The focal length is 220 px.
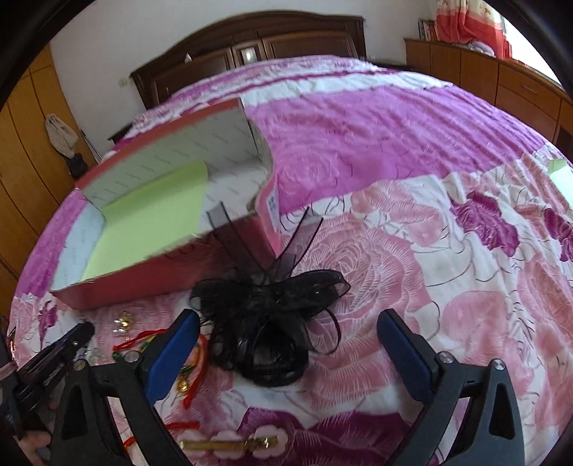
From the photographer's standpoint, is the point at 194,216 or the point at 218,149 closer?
the point at 194,216

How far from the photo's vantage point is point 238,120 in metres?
0.198

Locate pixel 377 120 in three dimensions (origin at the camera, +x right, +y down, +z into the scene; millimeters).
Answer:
(135, -192, 267)

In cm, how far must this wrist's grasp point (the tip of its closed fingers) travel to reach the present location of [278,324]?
3.5

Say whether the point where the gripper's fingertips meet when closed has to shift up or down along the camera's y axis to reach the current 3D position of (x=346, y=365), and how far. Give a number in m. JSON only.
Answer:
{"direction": "down", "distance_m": 0.023}

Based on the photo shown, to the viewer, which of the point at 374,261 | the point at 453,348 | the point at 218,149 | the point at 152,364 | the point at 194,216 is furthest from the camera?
the point at 218,149

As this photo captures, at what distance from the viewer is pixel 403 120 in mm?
268

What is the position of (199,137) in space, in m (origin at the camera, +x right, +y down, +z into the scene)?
(-0.098, -0.124, 0.208)

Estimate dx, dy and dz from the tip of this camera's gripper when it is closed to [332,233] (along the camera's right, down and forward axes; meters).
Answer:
(0.031, -0.048, 0.028)

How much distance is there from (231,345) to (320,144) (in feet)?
0.751

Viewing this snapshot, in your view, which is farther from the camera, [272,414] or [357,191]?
[357,191]

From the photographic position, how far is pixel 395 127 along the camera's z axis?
0.836 feet

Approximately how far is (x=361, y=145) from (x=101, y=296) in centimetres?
30.8

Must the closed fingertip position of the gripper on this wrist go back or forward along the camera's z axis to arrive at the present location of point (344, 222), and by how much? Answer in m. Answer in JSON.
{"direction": "forward", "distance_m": 0.031}

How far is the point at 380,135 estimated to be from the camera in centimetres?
22.6

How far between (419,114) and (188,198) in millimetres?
393

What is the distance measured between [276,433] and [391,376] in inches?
2.55

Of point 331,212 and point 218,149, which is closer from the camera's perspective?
point 331,212

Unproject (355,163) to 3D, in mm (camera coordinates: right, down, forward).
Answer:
(68, -86, 201)

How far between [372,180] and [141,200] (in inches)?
11.06

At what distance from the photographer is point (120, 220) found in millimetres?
245

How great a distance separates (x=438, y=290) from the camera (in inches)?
4.30

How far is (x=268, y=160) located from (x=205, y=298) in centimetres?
12.5

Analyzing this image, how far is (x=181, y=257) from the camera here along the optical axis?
12.3 cm

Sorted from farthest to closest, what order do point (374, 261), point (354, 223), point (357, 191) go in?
1. point (357, 191)
2. point (354, 223)
3. point (374, 261)

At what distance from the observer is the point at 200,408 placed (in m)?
0.096

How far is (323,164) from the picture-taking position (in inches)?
8.28
